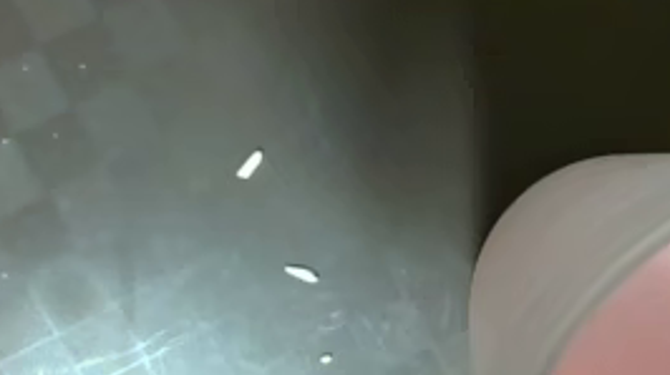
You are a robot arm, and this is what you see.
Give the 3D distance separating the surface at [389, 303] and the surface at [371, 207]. I'd say 2.0 centimeters.
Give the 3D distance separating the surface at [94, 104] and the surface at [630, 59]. I'd say 10.5 centimeters.
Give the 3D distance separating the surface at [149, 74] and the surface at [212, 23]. I'd say 1.5 centimeters.
